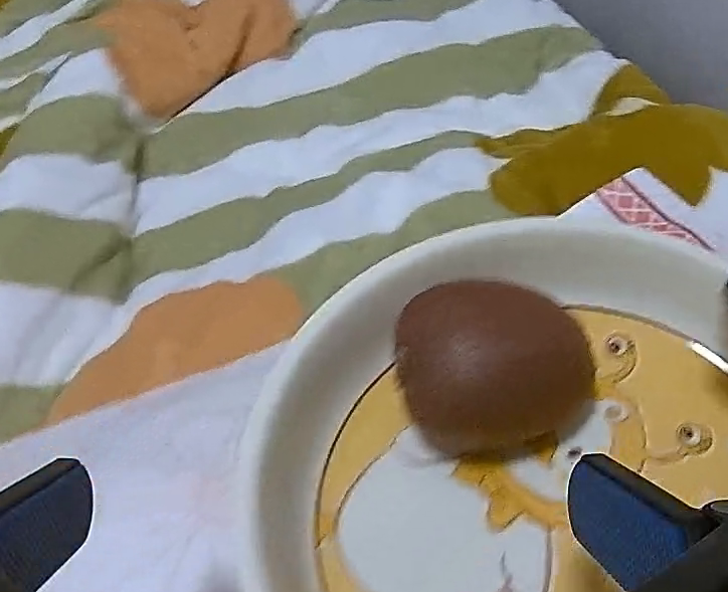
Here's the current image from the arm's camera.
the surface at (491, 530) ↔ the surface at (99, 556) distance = 12.1 centimetres.
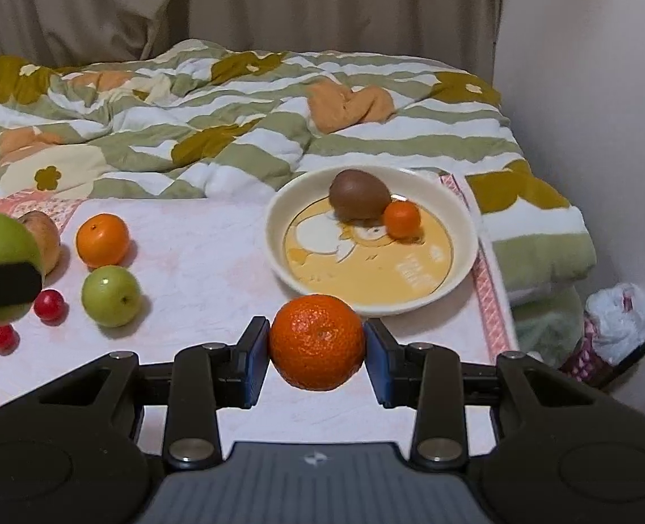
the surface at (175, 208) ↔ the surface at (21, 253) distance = 31.6 centimetres.
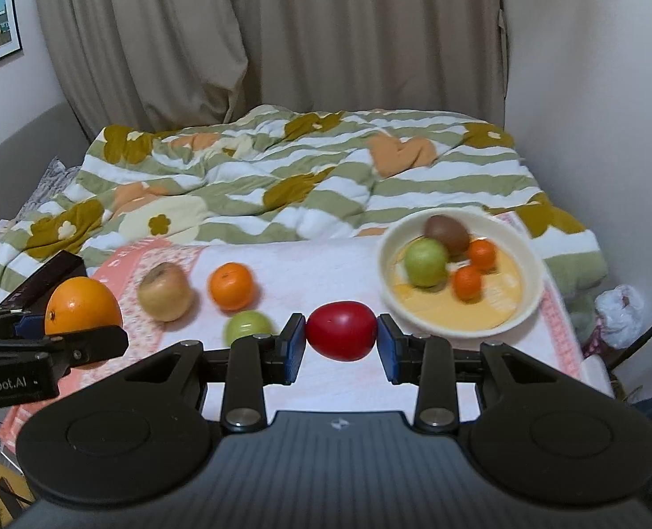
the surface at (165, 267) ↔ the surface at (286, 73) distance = 123.4 centimetres.
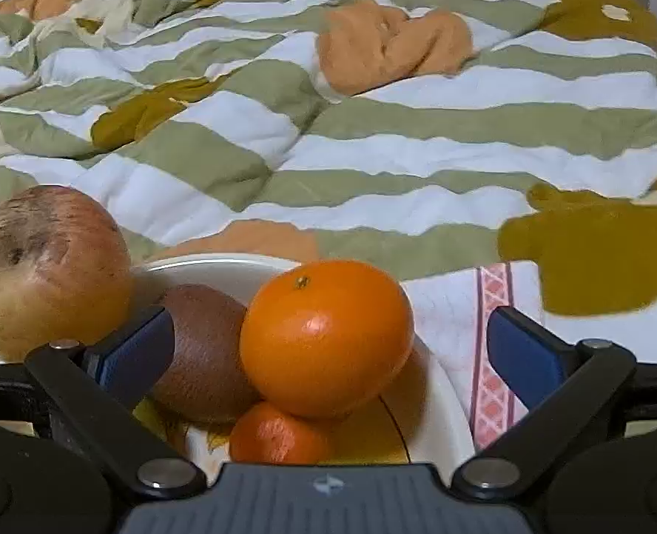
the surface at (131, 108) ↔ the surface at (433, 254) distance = 47.0 centimetres.
